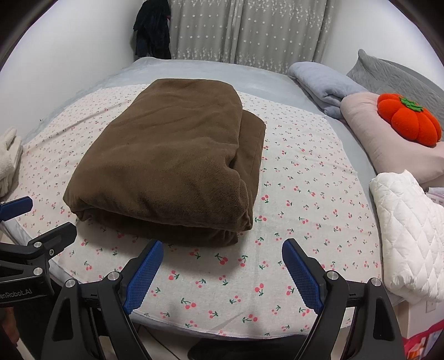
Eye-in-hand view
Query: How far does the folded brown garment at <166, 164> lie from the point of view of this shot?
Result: ~164 millimetres
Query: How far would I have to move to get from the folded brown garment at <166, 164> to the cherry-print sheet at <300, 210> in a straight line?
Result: ~244 millimetres
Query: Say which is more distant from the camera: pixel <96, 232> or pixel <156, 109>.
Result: Pixel <156, 109>
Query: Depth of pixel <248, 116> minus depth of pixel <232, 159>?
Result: ~79 millimetres
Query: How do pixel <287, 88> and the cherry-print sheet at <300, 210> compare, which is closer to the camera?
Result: The cherry-print sheet at <300, 210>
